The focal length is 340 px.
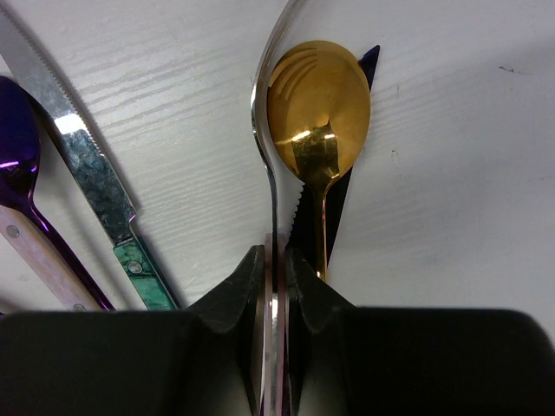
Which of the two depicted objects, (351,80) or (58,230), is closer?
(351,80)

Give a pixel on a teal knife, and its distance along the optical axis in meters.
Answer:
(117, 217), 0.150 meters

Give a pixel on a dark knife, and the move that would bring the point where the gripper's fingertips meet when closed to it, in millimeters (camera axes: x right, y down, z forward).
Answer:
(340, 204), offset (28, -22, -3)

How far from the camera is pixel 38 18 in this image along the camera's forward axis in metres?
0.131

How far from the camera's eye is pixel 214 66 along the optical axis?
0.134m

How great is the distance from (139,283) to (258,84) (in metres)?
0.102

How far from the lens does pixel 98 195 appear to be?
0.147 m

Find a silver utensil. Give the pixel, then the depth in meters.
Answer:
(264, 139), 0.141 meters

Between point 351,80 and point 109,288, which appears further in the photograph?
point 109,288

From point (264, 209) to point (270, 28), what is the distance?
72 millimetres

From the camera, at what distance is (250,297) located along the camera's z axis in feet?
0.295

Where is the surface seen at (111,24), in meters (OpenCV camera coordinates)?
(-0.063, -0.071, 0.131)

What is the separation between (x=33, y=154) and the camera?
0.135 m

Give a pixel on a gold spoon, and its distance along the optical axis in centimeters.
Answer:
(318, 95), 12.5 centimeters

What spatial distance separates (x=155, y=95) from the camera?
138 millimetres

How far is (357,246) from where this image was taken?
0.153 metres

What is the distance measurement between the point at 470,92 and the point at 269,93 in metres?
0.080

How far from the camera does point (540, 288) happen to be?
15.6 cm

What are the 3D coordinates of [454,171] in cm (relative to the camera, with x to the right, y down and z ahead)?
(7.6, -1.5, 14.3)

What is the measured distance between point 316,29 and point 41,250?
152mm

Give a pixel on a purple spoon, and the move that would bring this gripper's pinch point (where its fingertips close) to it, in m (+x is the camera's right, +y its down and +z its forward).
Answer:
(18, 139), offset (-0.102, -0.048, -0.015)

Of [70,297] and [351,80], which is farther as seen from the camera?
[70,297]
